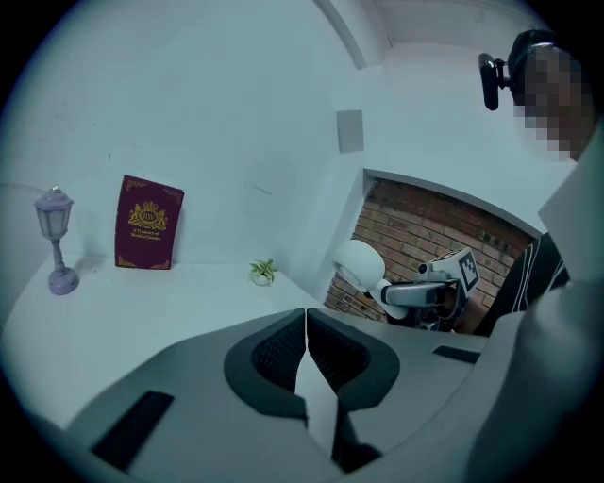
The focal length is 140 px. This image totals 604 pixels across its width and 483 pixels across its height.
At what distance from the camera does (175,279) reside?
0.952 feet

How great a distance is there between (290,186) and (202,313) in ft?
1.758

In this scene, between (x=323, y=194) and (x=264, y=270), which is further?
(x=323, y=194)

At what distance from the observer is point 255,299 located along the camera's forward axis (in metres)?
0.380

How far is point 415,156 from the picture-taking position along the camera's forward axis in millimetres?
529

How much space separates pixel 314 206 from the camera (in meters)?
0.746

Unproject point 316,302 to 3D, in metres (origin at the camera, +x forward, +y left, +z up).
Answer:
(0.497, -0.048, -0.227)

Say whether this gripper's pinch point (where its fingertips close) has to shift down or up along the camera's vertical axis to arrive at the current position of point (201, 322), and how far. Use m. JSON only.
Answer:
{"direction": "down", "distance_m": 0.111}

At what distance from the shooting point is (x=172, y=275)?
0.966ft

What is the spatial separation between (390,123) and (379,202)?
1.560 ft

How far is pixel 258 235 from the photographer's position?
554 mm

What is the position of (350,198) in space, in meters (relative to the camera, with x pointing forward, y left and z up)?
(0.713, -0.247, 0.222)

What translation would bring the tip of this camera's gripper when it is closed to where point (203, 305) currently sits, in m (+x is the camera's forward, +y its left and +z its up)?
(0.161, 0.238, -0.095)

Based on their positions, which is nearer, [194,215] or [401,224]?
[194,215]

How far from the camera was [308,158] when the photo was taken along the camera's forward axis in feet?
1.933

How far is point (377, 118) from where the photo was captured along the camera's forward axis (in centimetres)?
62.3

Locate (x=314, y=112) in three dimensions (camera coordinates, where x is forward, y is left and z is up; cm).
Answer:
(50.4, -4.9, 56.7)

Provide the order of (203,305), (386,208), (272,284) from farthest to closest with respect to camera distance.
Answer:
(386,208), (272,284), (203,305)

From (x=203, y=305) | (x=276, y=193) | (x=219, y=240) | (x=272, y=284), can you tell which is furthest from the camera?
(x=276, y=193)

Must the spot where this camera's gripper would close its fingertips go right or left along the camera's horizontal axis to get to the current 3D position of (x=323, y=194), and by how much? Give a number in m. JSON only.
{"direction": "right", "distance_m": 0.099}

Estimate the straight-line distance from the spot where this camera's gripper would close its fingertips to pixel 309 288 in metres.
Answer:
0.673

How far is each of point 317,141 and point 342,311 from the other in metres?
0.950

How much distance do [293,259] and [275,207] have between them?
0.339 metres

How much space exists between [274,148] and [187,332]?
1.898 ft

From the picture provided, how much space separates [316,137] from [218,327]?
2.534ft

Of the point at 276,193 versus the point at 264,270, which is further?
the point at 276,193

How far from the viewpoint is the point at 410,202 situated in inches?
26.11
